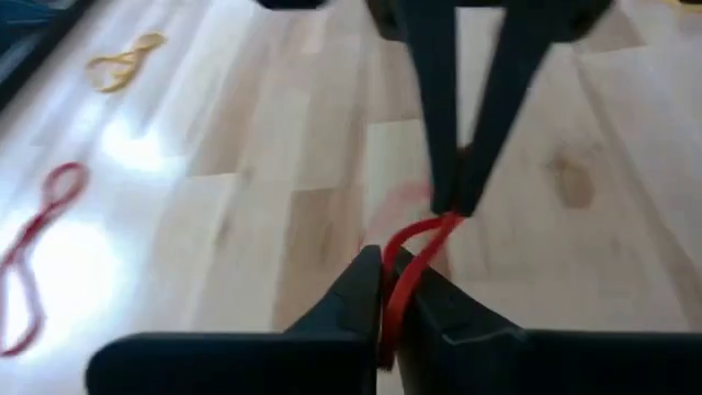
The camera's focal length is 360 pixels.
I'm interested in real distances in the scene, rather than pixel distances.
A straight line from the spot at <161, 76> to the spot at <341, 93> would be 18.2cm long.
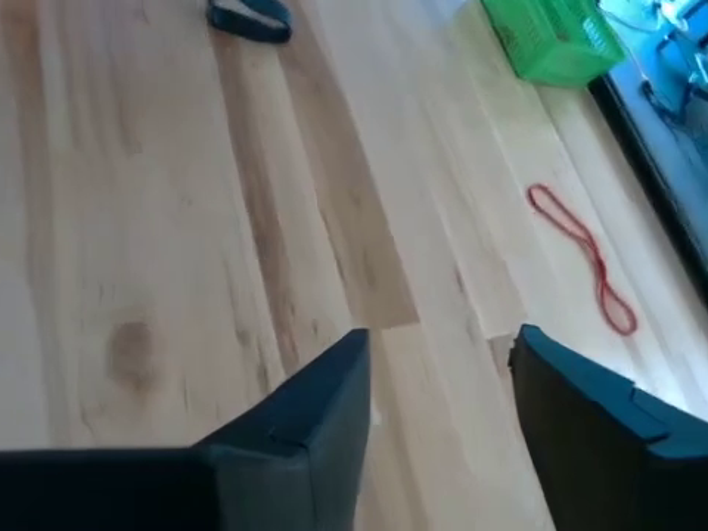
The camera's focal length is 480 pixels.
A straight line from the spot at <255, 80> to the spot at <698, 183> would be 290.9cm long.
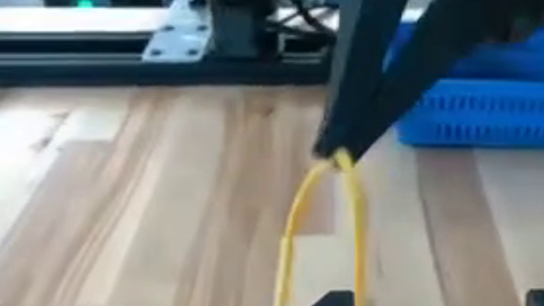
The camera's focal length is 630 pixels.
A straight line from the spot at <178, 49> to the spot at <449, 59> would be 42.6cm long.
